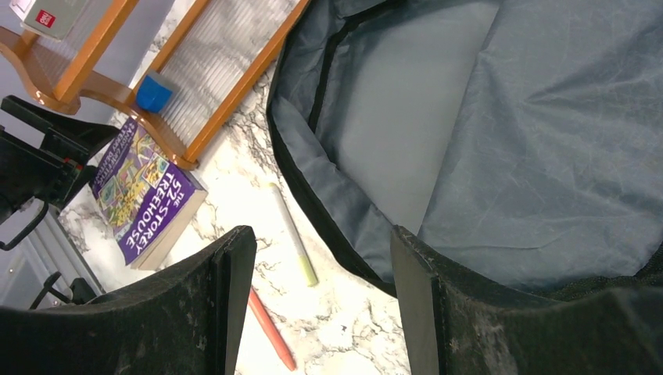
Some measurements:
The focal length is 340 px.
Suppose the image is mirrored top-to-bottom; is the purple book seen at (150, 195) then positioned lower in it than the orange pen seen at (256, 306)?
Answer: yes
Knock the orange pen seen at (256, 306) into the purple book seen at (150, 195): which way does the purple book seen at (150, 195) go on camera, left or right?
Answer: left
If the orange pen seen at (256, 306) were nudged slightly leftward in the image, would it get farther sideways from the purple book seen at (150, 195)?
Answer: no
